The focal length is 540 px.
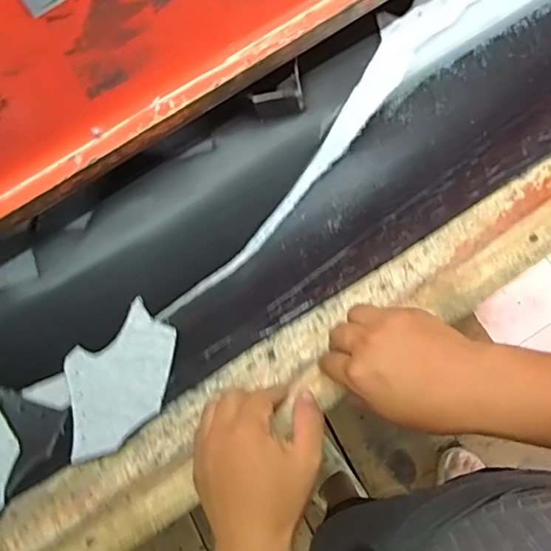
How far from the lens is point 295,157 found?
1.719ft

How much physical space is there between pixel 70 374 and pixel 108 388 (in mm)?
41

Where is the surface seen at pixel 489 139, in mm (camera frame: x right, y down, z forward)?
(210, -134, 526)

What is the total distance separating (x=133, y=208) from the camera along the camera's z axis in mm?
509

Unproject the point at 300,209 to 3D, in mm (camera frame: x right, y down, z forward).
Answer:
(24, -65, 527)

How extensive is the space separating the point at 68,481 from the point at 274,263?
0.265 metres

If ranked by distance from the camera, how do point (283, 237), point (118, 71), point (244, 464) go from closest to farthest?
point (244, 464), point (118, 71), point (283, 237)

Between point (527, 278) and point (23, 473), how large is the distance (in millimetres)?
1386

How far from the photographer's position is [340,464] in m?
1.215

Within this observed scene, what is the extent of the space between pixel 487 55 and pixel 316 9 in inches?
8.41

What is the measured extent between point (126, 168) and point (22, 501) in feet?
1.013

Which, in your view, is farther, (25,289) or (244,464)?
(25,289)

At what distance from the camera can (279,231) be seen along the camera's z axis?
52.4 cm

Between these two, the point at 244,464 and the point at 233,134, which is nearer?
the point at 244,464

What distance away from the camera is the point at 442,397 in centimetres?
34.1

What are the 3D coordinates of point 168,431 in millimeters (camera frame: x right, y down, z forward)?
(-94, 137, 472)

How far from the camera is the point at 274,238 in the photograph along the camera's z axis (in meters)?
0.524

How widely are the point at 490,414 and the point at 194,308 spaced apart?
0.278 meters

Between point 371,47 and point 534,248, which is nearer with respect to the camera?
point 534,248

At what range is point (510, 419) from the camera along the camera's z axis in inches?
12.95

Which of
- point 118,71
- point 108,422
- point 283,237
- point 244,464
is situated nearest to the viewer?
point 244,464

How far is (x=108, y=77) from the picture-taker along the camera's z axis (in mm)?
418

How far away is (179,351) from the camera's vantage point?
1.612 ft
